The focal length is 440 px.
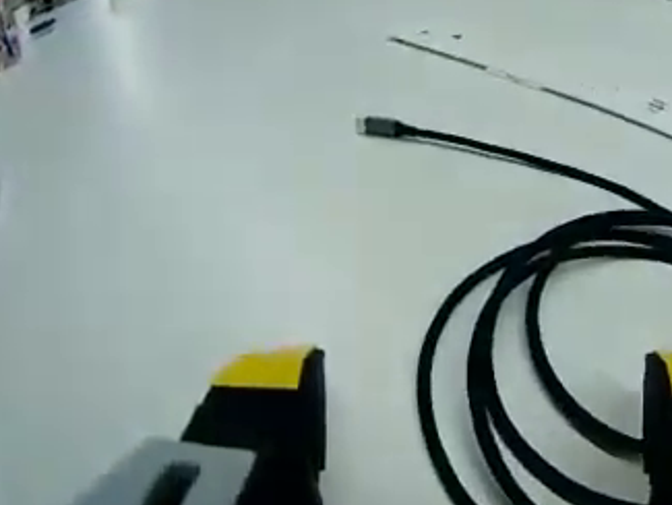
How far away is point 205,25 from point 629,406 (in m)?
0.621

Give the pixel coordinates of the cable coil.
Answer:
(625,388)

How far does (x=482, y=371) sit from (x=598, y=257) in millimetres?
79

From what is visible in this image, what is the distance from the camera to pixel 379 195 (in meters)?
0.213

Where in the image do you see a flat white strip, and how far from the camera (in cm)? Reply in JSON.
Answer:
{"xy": [553, 87], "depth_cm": 28.0}

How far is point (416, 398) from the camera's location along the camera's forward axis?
13.4 centimetres

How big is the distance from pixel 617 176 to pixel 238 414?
214 mm

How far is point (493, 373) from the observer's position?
0.127 metres

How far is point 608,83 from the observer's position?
27.9 cm

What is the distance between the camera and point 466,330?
15.0 cm

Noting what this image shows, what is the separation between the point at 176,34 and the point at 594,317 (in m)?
0.592

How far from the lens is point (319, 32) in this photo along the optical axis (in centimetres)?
44.3

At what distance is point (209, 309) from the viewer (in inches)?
6.87

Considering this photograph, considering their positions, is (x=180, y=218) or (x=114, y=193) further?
(x=114, y=193)

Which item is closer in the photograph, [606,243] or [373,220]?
[606,243]

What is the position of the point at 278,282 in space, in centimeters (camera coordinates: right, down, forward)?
(-2.4, 1.3, 18.1)

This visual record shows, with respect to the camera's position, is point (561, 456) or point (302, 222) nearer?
point (561, 456)

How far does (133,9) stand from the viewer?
0.774 meters

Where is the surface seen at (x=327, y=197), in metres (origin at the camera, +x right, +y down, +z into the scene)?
(-0.004, -0.027, 0.217)
